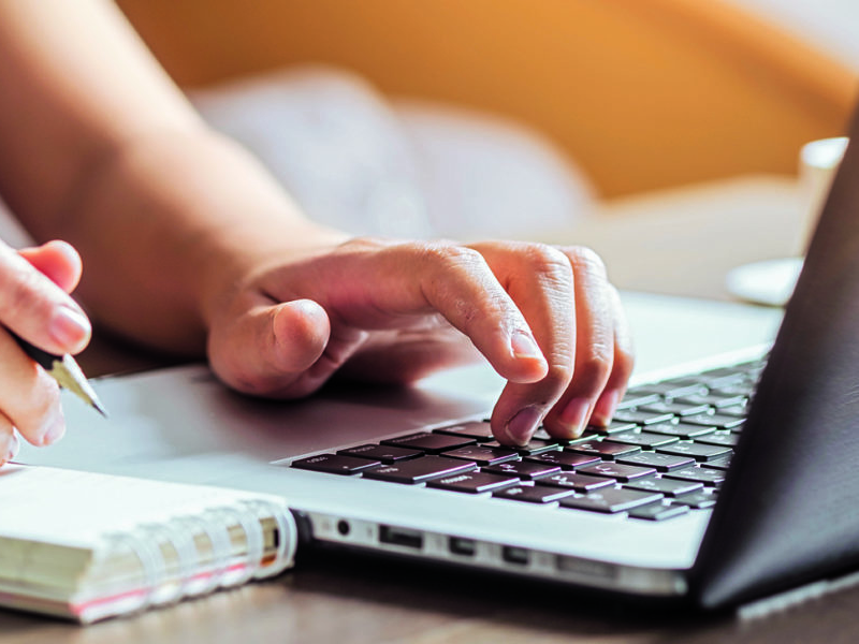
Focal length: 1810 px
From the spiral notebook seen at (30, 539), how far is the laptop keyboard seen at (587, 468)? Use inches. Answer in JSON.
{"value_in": 6.7}

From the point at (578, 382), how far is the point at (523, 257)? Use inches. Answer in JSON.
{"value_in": 1.9}

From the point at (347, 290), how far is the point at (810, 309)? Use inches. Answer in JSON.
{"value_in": 8.7}

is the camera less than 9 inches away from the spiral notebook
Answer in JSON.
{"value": false}

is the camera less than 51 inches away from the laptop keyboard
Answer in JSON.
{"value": true}

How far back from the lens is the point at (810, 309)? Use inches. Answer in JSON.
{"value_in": 16.5}

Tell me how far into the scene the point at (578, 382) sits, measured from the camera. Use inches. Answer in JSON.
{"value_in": 22.5}

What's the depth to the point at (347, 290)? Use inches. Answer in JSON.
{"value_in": 24.3}

